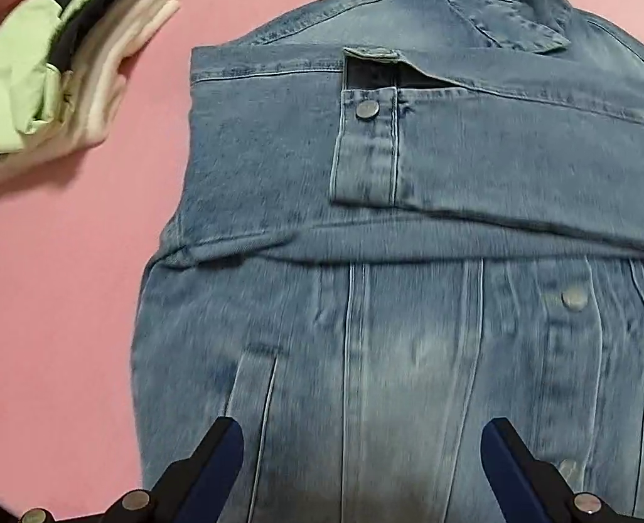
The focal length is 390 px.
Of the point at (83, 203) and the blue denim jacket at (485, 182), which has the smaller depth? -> the blue denim jacket at (485, 182)
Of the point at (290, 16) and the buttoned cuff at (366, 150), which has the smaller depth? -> the buttoned cuff at (366, 150)
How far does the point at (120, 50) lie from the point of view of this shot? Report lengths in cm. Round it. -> 32 centimetres
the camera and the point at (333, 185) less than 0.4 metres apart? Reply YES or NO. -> YES
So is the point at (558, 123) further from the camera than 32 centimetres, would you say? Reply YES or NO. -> NO
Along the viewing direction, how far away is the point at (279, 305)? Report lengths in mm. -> 230 millimetres
